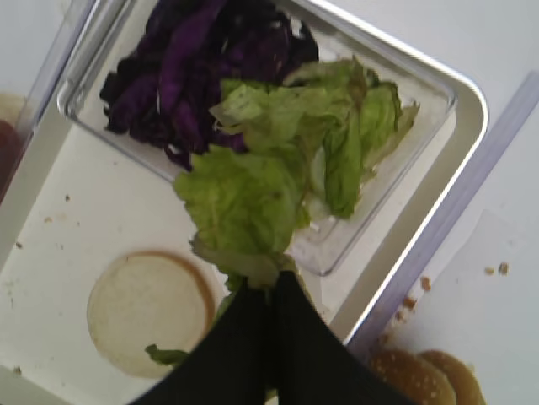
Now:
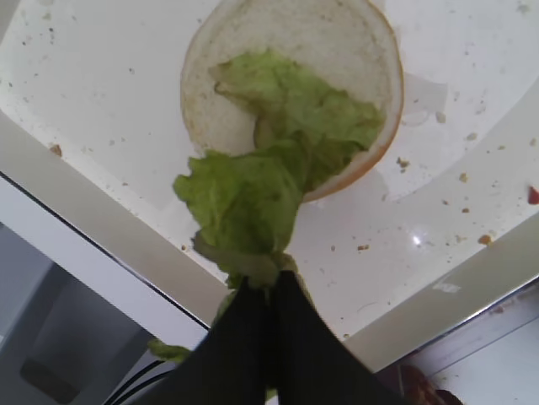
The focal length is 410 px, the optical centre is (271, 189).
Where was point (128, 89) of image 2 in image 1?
[59, 328]
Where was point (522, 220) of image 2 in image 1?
hidden
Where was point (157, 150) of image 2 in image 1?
[81, 363]
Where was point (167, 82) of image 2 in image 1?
[82, 320]
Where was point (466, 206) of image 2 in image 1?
hidden
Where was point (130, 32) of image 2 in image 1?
[57, 297]
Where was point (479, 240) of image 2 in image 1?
hidden
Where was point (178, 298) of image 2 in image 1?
out of view
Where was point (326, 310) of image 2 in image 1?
out of view
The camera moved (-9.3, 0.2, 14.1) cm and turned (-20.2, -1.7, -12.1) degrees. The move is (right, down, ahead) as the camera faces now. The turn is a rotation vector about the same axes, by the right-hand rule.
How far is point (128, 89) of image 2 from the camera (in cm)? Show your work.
Match in image 1: (59, 328)
Lens distortion: small
Without the rotation = (59, 328) rotated by (20.2, 1.7, 12.1) degrees = (73, 135)
Disparity in x = 73 - 128 = -55 px
Pixels from centre = 73 - 271 = -198 px
Depth = (focal length * move right - pixels from centre * move ahead) / disparity = (410 * (-9.3) - (-198) * 14.1) / (-55) = (-3813 - (-2791.8)) / (-55) = -1021.2 / (-55) = 18.6 cm
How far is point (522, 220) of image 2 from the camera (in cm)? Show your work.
Match in image 1: hidden, so can't triangulate
Depth ~ 18.9 cm
